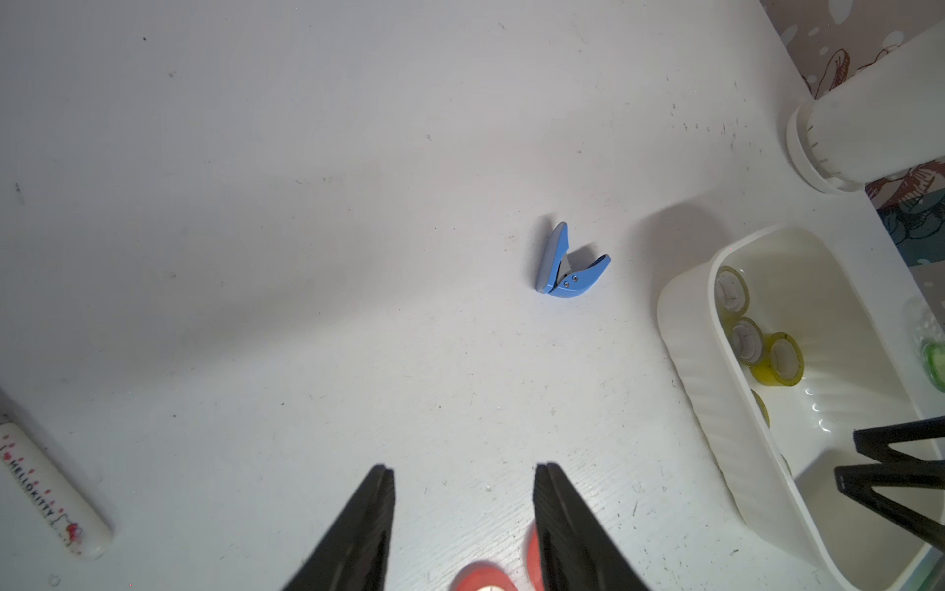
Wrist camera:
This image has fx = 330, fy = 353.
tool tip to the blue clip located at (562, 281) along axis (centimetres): 17.4
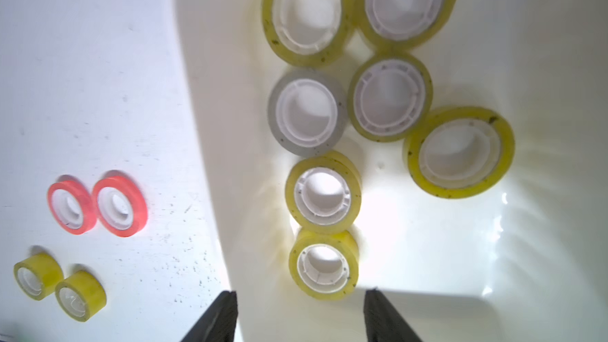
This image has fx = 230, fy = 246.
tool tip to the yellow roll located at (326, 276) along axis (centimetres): 5.6
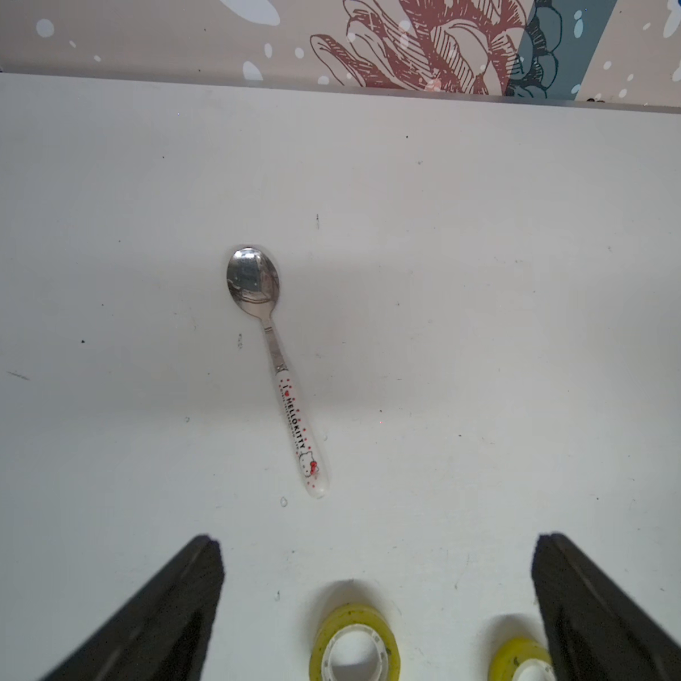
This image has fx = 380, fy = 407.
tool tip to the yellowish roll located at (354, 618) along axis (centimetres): 6.2
